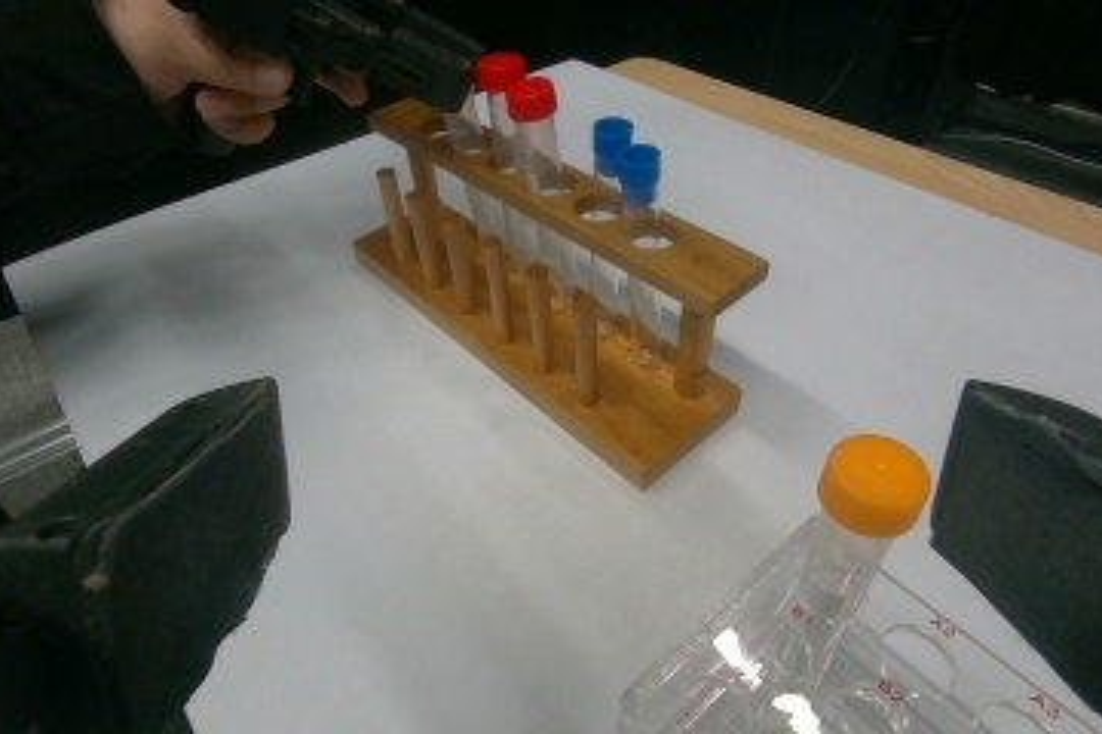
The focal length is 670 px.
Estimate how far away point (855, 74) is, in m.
1.479
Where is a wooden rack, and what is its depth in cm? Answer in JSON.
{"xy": [638, 411], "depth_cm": 29.8}
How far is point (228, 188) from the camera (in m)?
0.498
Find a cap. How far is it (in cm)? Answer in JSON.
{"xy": [873, 490], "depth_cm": 13.8}
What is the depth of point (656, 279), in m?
0.260
